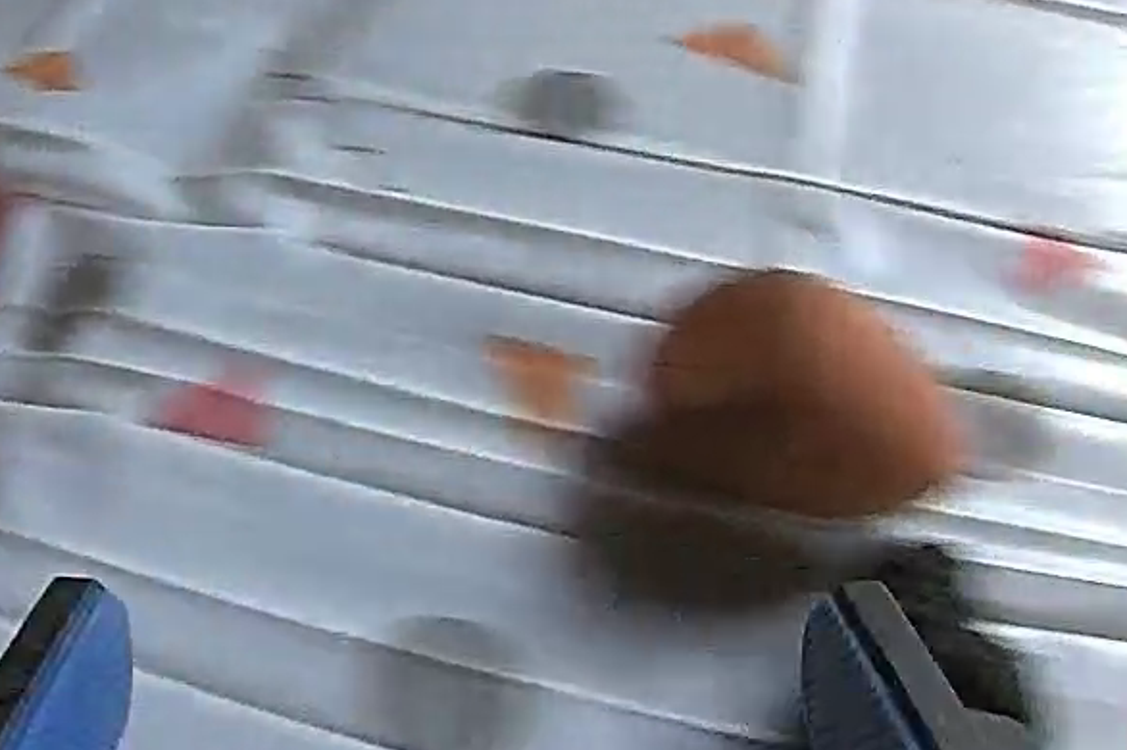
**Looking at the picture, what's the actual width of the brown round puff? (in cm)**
roughly 4.6 cm

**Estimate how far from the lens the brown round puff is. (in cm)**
roughly 21.8 cm

